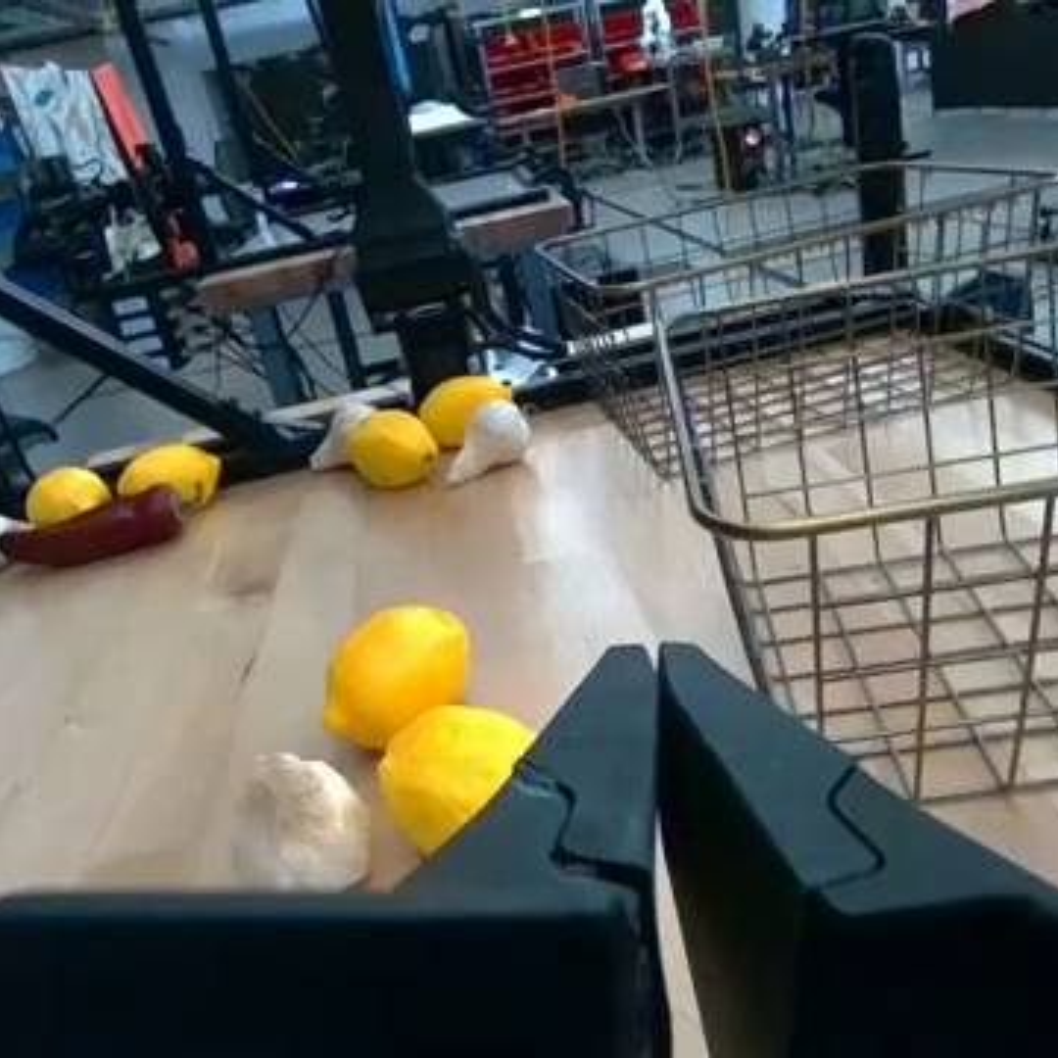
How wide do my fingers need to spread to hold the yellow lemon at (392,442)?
0.055 m.
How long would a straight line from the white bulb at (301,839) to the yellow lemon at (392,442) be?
0.362 m.
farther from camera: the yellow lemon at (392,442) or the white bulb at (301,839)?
The yellow lemon.
